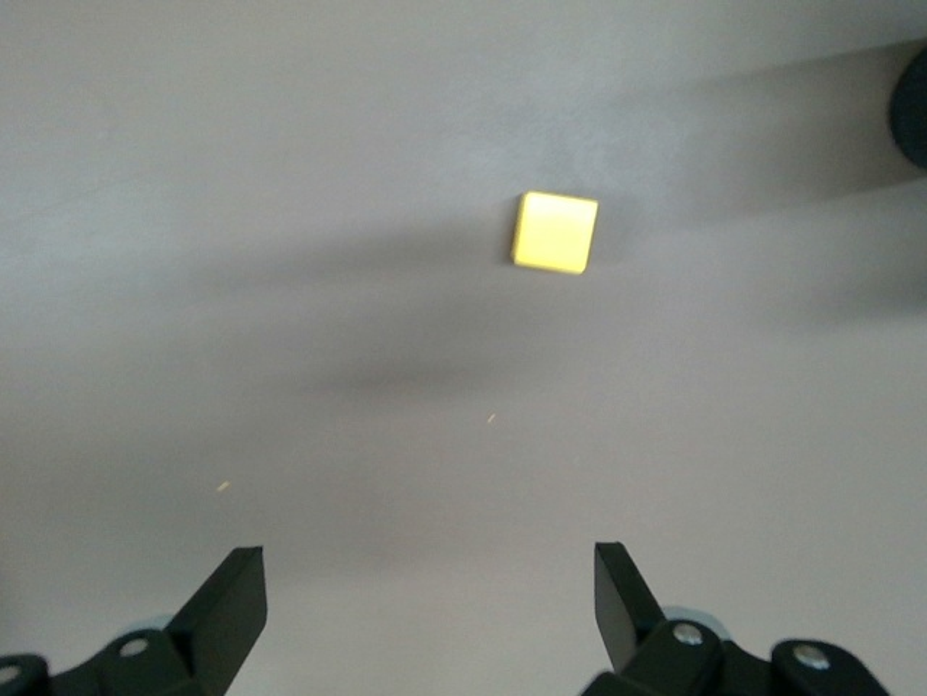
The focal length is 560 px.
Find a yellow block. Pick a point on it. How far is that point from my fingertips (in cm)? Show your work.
Where the fingertips would meet: pixel (430, 554), depth ≈ 16.4 cm
Yellow block: pixel (555, 225), depth ≈ 38.0 cm
Ahead = object depth - fingertip depth = 38.0 - 16.4 = 21.6 cm
Right of the fingertips ≈ 7.1 cm
Down from the fingertips ≈ -14.4 cm
Total distance = √(ahead² + right² + down²) = √(21.6² + 7.1² + (-14.4)²) = 26.9 cm
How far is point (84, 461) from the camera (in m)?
0.494
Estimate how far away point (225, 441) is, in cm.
48.4
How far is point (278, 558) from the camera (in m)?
0.514
